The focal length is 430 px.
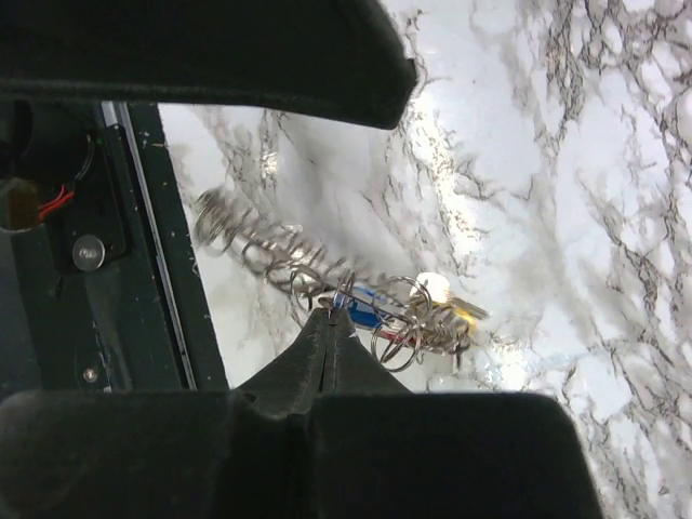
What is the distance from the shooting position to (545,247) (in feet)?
0.948

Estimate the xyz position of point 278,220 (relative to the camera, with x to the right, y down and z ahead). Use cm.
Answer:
(-5.4, -3.2, 32.5)

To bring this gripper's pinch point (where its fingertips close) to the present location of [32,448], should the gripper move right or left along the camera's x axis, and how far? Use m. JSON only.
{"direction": "left", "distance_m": 0.017}

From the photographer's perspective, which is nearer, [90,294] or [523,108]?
[523,108]

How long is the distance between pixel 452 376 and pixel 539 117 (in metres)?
0.190

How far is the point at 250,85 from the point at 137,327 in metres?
0.321

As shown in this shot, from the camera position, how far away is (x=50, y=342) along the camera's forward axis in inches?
13.96

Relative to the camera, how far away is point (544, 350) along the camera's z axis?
28.7cm

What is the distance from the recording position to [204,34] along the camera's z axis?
0.068 meters

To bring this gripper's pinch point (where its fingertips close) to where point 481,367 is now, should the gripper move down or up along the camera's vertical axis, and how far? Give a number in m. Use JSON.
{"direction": "down", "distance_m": 0.053}

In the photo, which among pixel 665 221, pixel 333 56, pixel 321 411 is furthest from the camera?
pixel 665 221

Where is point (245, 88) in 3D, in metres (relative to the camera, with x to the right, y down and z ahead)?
(-0.018, -0.031, 0.075)

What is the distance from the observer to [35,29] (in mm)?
66

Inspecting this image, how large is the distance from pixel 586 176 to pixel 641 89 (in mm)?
68

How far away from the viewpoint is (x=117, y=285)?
347mm

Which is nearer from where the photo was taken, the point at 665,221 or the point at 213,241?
the point at 665,221

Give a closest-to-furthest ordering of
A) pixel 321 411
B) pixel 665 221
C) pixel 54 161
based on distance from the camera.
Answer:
pixel 321 411 < pixel 665 221 < pixel 54 161

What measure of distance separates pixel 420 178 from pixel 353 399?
286mm

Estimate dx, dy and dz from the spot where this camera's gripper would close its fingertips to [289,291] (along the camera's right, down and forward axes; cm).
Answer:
(-3.9, 0.3, 17.2)

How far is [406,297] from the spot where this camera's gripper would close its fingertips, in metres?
0.161

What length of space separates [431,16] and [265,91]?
28.6 centimetres

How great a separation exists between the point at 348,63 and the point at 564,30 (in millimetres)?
295

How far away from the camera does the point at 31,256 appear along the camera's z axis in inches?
14.20

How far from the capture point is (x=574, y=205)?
0.939 ft

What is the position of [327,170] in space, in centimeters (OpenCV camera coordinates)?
(-1.6, -6.9, 31.9)

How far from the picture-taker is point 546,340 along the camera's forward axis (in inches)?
11.29

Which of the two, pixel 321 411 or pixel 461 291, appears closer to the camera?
pixel 321 411
